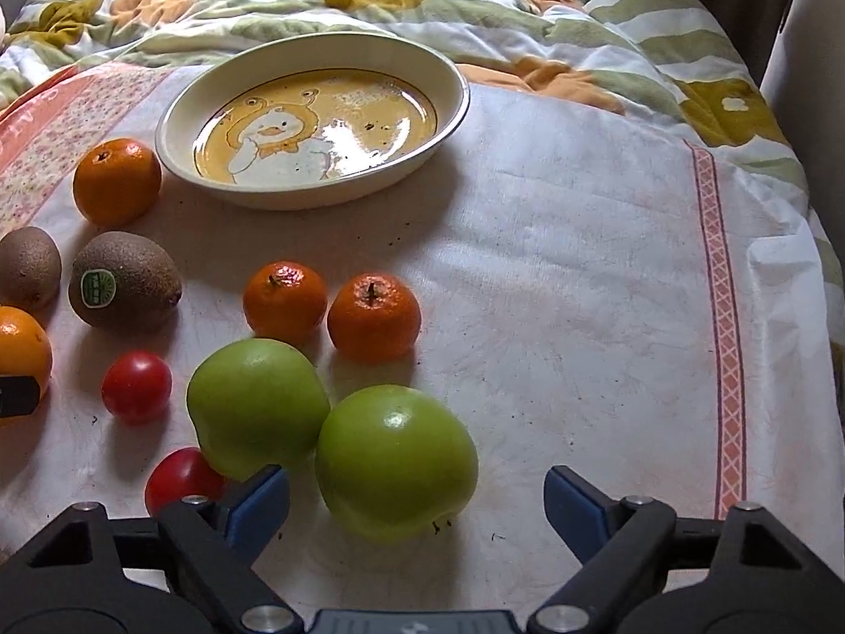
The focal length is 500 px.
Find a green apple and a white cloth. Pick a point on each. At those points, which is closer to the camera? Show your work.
Green apple: at (396, 462), depth ≈ 15.3 cm
White cloth: at (553, 255), depth ≈ 25.6 cm
Compare the depths: 15.3 < 25.6
Answer: green apple
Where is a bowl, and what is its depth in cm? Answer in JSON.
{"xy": [310, 121], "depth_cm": 31.0}
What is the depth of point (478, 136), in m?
0.310
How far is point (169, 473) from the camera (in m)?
0.173
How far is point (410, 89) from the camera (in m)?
0.325
